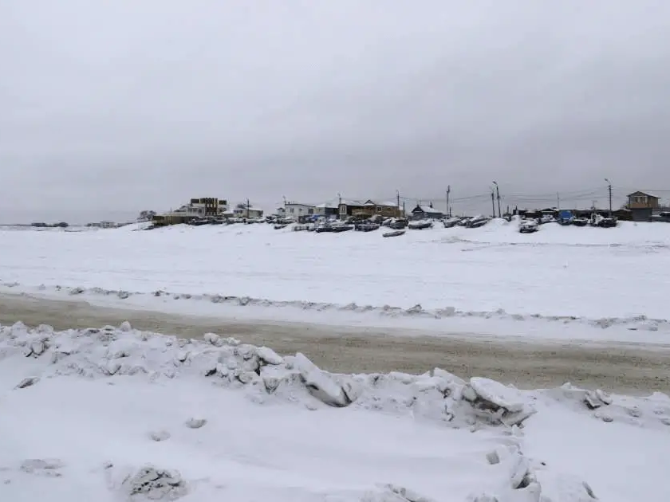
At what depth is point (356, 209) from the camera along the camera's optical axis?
76.6 meters

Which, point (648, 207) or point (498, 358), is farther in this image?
point (648, 207)

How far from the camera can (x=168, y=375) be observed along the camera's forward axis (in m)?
5.99

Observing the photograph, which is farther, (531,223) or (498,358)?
(531,223)

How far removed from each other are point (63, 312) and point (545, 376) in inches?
438

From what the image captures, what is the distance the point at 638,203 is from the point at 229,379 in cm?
6525

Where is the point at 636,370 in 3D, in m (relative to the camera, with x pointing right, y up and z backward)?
(4.46, -1.76, -7.09)

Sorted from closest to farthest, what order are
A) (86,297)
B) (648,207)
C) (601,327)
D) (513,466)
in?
(513,466), (601,327), (86,297), (648,207)

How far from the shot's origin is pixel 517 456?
420 centimetres

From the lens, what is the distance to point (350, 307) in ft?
38.7

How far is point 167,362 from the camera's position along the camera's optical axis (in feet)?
20.6

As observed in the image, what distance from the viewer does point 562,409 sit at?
538cm

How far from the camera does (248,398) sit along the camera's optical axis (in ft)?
17.8

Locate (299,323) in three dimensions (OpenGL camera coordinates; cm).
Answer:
(-80, -161, -1058)

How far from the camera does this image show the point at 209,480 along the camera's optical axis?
3.90 meters

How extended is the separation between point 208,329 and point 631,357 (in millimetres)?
7782

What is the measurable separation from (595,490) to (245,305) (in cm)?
971

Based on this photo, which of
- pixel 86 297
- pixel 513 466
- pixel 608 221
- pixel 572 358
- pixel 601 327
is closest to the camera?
pixel 513 466

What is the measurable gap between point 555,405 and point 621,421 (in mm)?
645

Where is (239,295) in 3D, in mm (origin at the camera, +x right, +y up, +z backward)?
(-2996, -1391, -14821)

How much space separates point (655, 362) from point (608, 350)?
0.75m

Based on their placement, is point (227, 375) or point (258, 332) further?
point (258, 332)

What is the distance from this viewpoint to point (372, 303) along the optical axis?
13.3 meters
